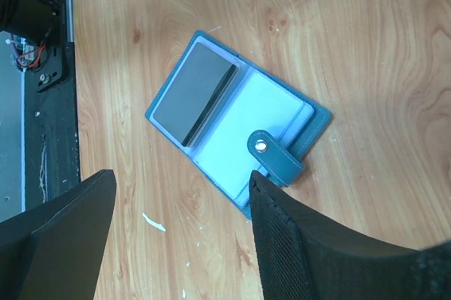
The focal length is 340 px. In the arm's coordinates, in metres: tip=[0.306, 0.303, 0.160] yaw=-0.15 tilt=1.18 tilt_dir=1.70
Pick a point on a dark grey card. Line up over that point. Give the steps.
Dark grey card: pixel (192, 91)
Where the gripper would land: (287, 193)
Offset right in the image ≈ -0.079 m
Offset up in the image ≈ 0.094 m
Image right, in the arm's axes = (cos(yaw), sin(yaw)) = (cos(-0.15), sin(-0.15)) = (0.989, -0.149)
Image up, in the arm's axes = (-sin(yaw), cos(yaw)) = (0.149, 0.989)
Move = offset right × image right + offset up × image up = -0.079 × (0.989, -0.149) + 0.094 × (0.149, 0.989) = (-0.064, 0.105) m
New position = tip + move = (0.306, 0.303) + (-0.064, 0.105) = (0.242, 0.408) m
Length of the move = √((-0.064)² + 0.105²) = 0.123 m
Lined up before moving (within 0.02 m)? 0.123 ≥ 0.02, so no
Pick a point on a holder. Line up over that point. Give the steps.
Holder: pixel (232, 115)
Where the gripper would land: (287, 193)
Offset right in the image ≈ -0.039 m
Offset up in the image ≈ 0.066 m
Image right, in the arm's axes = (cos(yaw), sin(yaw)) = (cos(-0.15), sin(-0.15)) = (0.989, -0.149)
Image up, in the arm's axes = (-sin(yaw), cos(yaw)) = (0.149, 0.989)
Move = offset right × image right + offset up × image up = -0.039 × (0.989, -0.149) + 0.066 × (0.149, 0.989) = (-0.029, 0.071) m
New position = tip + move = (0.306, 0.303) + (-0.029, 0.071) = (0.277, 0.374) m
Length of the move = √((-0.029)² + 0.071²) = 0.077 m
Lined up before moving (within 0.02 m)? 0.077 ≥ 0.02, so no
